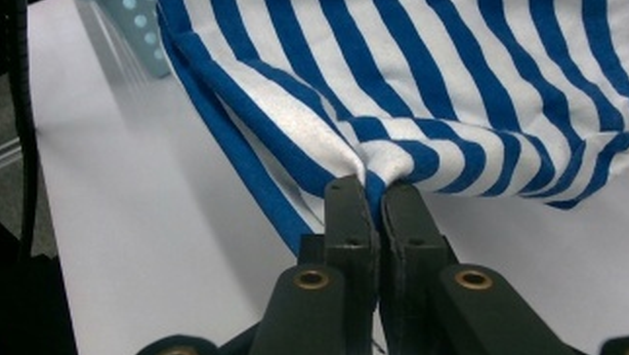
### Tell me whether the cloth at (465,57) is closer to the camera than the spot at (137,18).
yes

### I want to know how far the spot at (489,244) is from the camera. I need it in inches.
The spot at (489,244) sits about 9.0 in away.

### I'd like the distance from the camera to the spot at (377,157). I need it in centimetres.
Estimated at 12.0 cm.

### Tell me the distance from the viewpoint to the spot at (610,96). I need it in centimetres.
14.9 cm from the camera.

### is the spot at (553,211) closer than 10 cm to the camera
no

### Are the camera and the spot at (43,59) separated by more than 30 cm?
yes

